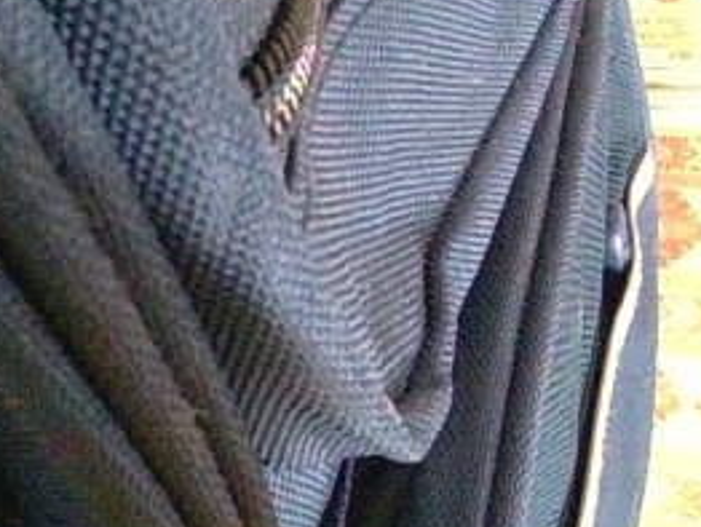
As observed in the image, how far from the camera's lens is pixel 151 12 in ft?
0.269

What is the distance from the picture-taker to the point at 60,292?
0.074 meters

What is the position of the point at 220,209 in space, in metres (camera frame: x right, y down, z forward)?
(-0.012, -0.005, 0.092)

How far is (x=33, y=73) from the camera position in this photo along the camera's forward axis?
0.072 metres

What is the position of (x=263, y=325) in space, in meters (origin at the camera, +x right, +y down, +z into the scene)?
(-0.009, 0.006, 0.103)

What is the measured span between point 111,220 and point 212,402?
0.016 m

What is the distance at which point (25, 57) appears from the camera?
0.071 meters

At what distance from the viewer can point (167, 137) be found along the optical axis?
0.281ft

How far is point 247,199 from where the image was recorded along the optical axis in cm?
9.5

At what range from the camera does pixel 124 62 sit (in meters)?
0.082

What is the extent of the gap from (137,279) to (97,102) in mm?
15

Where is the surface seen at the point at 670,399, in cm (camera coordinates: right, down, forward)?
(24.2, 10.5, 84.1)

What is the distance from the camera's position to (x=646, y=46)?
87.6 centimetres

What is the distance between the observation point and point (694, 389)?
83.7cm
